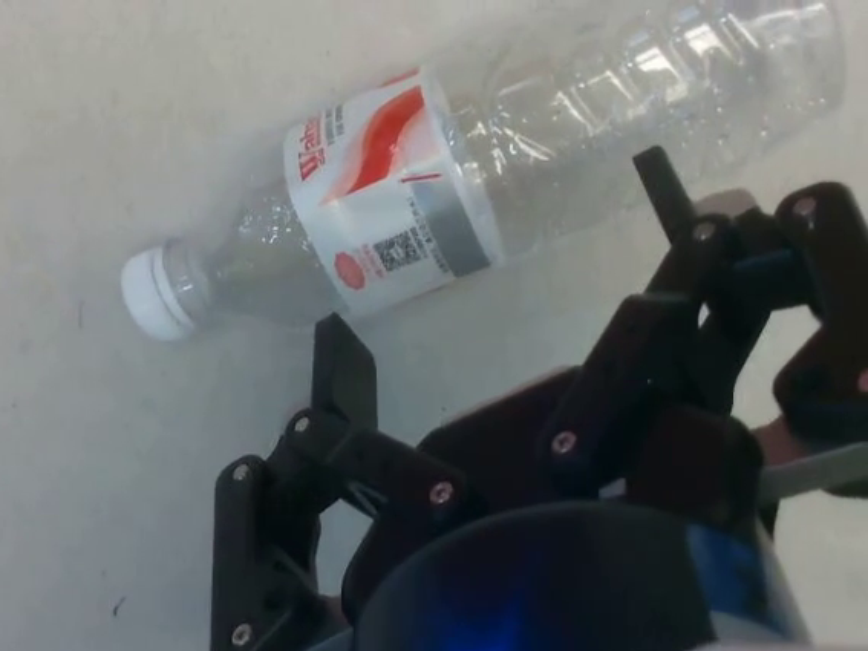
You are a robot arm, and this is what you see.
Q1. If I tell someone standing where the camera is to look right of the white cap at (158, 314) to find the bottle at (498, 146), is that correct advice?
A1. Yes

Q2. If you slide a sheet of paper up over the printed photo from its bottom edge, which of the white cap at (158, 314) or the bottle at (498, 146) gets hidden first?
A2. The white cap

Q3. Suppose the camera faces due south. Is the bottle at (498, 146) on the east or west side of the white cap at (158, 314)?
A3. West

